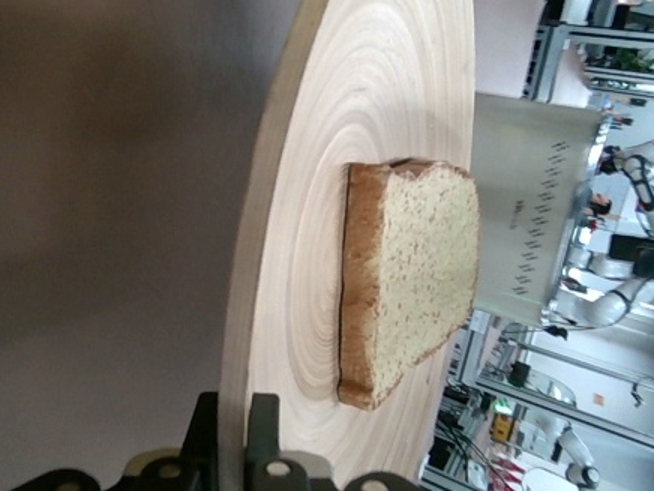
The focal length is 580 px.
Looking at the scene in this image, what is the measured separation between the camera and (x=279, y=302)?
19.7 cm

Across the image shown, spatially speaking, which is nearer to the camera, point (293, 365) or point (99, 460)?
point (293, 365)

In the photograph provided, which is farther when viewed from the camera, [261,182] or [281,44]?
[281,44]

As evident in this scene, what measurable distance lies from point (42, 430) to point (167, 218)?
4.36 inches

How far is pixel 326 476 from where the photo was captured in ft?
0.426

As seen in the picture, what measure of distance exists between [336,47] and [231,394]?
0.385 ft

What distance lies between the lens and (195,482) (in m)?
0.114

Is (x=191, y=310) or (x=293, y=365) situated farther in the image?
(x=191, y=310)

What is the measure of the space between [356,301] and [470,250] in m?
0.093

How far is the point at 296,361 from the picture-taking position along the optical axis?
0.214 meters

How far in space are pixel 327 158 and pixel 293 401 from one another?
90 millimetres

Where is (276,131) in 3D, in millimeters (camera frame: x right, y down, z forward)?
(-12, -26, 133)

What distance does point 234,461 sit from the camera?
13.3cm

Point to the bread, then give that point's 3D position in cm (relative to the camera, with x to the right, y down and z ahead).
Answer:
[407, 277], at (3.4, 1.4, 25.7)

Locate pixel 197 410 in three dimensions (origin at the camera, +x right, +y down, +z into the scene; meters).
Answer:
(-0.033, 0.042, 0.148)

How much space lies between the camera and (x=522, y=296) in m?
0.646

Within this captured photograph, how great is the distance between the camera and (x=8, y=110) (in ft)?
0.614

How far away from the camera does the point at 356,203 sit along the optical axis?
0.764 feet
